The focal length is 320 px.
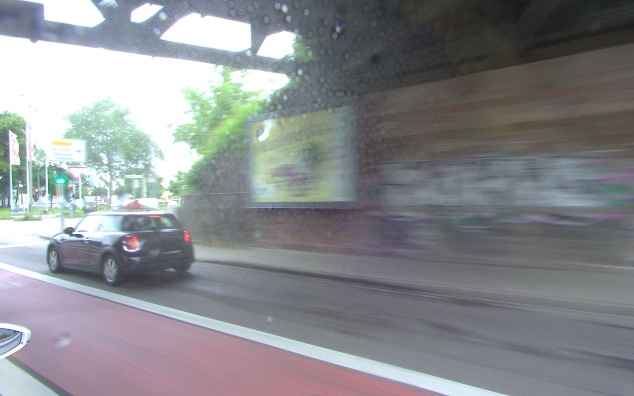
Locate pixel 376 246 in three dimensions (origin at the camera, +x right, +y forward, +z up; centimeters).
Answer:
(155, 845, -105)

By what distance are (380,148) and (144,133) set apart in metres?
38.4

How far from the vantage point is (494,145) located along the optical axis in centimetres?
705

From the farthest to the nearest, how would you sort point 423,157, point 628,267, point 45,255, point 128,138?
point 128,138 → point 45,255 → point 423,157 → point 628,267

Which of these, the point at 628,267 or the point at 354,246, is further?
the point at 354,246

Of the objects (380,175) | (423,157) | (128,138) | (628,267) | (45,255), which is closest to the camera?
(628,267)

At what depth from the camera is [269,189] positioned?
33.0ft

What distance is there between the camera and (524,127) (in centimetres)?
676

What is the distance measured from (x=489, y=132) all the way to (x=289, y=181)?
531 centimetres

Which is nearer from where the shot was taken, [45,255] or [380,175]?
[380,175]

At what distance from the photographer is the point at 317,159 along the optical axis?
29.8 ft

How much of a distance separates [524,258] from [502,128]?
2678 millimetres

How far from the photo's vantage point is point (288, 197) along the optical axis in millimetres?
9689

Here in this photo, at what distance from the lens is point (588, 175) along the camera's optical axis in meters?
6.24

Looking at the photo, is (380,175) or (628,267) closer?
(628,267)

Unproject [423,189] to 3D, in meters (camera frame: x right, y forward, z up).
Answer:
(2.58, 7.87, 0.34)

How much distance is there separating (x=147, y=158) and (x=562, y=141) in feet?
140

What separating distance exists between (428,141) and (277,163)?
14.4ft

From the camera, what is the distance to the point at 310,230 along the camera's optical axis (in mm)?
9524

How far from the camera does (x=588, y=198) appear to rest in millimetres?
6252

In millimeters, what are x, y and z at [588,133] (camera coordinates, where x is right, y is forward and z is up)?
(5214, 6242, 1299)

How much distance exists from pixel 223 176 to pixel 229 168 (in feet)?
1.42

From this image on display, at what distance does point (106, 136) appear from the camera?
37.2m
